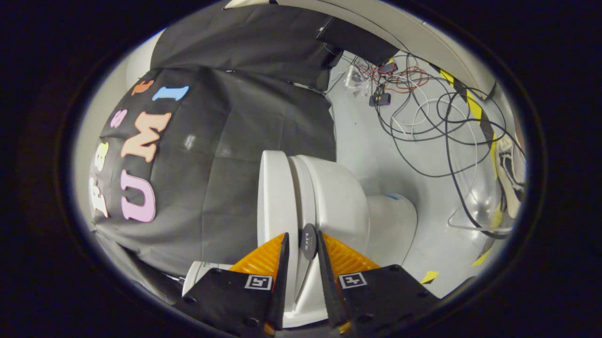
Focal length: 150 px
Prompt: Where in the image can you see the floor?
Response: <362, 141>

